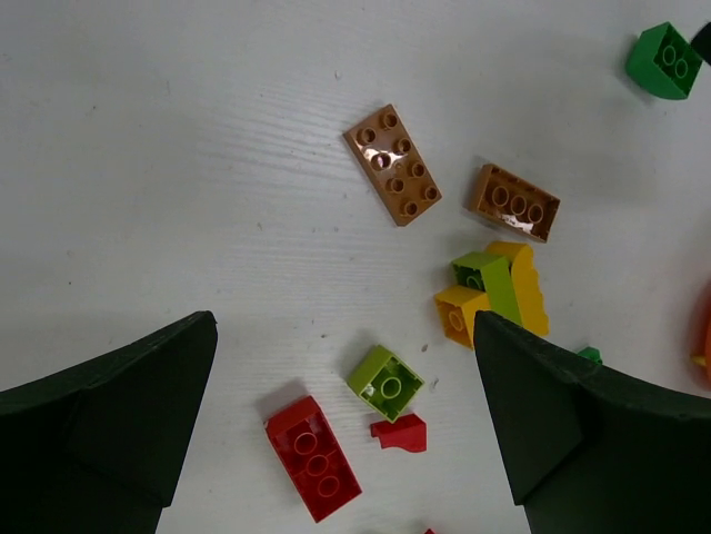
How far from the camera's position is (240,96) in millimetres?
222

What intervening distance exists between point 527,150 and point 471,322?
12.7cm

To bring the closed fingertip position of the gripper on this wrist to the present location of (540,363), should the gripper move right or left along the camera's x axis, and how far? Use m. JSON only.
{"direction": "right", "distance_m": 0.046}

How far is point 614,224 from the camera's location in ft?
1.102

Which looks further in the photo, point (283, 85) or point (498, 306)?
point (498, 306)

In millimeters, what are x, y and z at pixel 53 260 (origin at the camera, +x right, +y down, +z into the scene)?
(-142, -6, 201)

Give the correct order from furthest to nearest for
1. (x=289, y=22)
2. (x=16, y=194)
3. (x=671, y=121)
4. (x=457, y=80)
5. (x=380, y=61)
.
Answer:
(x=671, y=121) > (x=457, y=80) > (x=380, y=61) > (x=289, y=22) > (x=16, y=194)

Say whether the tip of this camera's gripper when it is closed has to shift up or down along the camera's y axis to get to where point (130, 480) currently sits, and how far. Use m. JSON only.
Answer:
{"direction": "down", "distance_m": 0.030}

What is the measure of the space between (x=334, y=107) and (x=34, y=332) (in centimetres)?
18.7

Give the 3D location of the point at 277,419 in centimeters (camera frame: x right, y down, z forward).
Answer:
(-4.6, 8.2, 24.3)

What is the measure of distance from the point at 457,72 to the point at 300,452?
24.2 cm

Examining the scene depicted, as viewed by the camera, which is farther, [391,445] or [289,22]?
[391,445]

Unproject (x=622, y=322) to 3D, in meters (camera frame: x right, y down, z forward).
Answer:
(0.217, 0.040, 0.354)

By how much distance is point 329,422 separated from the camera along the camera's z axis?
0.266 m

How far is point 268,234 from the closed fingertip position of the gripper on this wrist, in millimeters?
104

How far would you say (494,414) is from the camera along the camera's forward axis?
13.0 centimetres

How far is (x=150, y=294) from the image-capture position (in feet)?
0.717

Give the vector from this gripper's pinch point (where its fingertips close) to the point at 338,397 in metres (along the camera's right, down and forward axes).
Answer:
(-0.007, 0.060, 0.117)

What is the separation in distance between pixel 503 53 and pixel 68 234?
27.1cm

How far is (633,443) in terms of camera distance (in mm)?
63

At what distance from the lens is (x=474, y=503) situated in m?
0.321

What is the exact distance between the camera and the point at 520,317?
27.1cm

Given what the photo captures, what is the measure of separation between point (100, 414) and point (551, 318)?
30.9 centimetres

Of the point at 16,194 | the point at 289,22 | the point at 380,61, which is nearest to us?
the point at 16,194

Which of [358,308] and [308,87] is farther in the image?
[358,308]

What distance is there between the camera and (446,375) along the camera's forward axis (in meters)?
0.295

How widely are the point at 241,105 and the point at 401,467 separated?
9.63 inches
